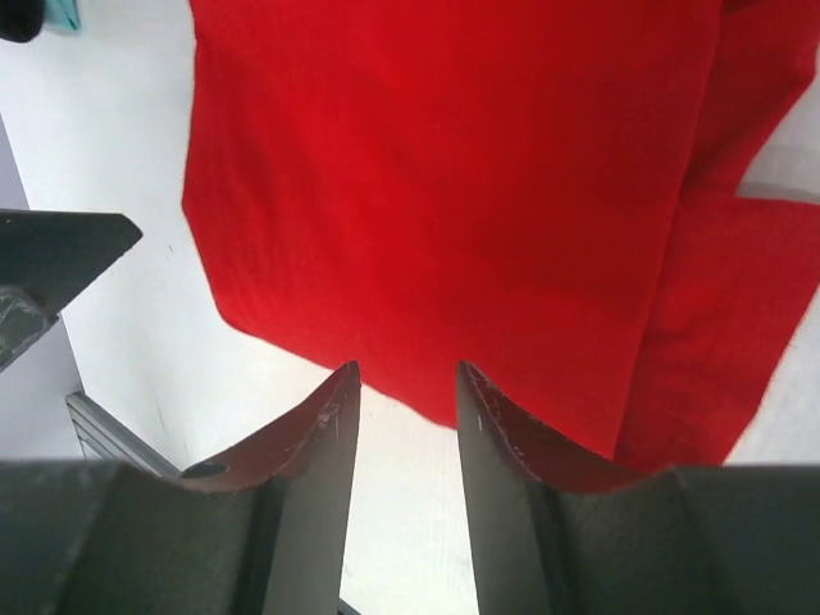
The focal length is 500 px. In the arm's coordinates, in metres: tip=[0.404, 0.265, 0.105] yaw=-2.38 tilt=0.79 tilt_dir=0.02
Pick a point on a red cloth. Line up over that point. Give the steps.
Red cloth: at (431, 185)
Going straight down, the gripper lands at: (513, 297)
Offset right in the picture ≈ -0.039 m
Offset up in the picture ≈ 0.043 m
Picture right, in the arm's axes = (cos(yaw), sin(yaw)) = (cos(-2.38), sin(-2.38)) = (-0.724, -0.690)
Picture up, in the arm's axes = (-sin(yaw), cos(yaw)) = (0.690, -0.724)
Move = offset right * picture right + offset up * picture up = -0.039 * (-0.724, -0.690) + 0.043 * (0.690, -0.724) = (0.058, -0.004) m
Goal = tip + move = (0.404, 0.265) + (0.058, -0.004) = (0.462, 0.261) m
Length of the move = sqrt(0.058^2 + (-0.004)^2) = 0.058 m
Already lined up (within 0.02 m)? 0.058 >= 0.02, so no
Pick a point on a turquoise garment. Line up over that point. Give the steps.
Turquoise garment: at (67, 22)
Going straight down, the gripper lands at: (513, 297)
Offset right in the picture ≈ -0.367 m
Offset up in the picture ≈ 0.130 m
Picture right, in the arm's axes = (cos(yaw), sin(yaw)) = (cos(-2.38), sin(-2.38)) = (-0.724, -0.690)
Picture up, in the arm's axes = (-sin(yaw), cos(yaw)) = (0.690, -0.724)
Move = offset right * picture right + offset up * picture up = -0.367 * (-0.724, -0.690) + 0.130 * (0.690, -0.724) = (0.355, 0.159) m
Goal = tip + move = (0.404, 0.265) + (0.355, 0.159) = (0.759, 0.424) m
Length of the move = sqrt(0.355^2 + 0.159^2) = 0.389 m
Already lined up (within 0.02 m)? 0.389 >= 0.02, so no
